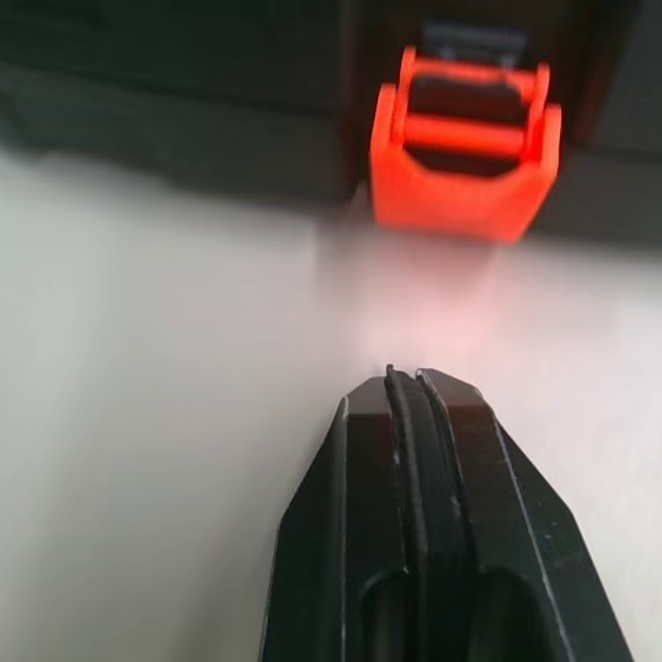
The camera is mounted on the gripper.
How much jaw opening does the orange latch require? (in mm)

27 millimetres.

